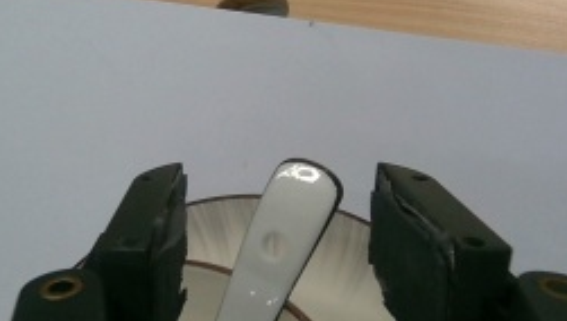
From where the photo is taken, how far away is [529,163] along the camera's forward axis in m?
0.20

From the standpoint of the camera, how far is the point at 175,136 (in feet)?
0.80

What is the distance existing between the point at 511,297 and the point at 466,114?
0.16 meters

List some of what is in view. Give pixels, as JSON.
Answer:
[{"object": "spoon handle", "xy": [281, 233]}]

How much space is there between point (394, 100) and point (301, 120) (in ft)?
0.14

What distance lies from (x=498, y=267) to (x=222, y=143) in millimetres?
174

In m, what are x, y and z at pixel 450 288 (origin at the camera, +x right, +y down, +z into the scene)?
(0.025, 0.019, 0.075)

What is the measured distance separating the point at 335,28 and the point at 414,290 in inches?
7.55

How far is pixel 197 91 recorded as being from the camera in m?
0.25

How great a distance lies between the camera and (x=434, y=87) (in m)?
0.23

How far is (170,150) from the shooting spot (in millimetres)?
240

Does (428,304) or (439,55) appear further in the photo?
(439,55)

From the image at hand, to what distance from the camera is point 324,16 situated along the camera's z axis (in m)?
0.29

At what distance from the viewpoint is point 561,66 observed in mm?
220

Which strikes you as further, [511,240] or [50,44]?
[50,44]

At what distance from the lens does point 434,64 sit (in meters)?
0.23

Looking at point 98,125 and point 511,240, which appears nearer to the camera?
point 511,240

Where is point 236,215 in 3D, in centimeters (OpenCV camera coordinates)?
(-1.8, 2.1, 18.6)
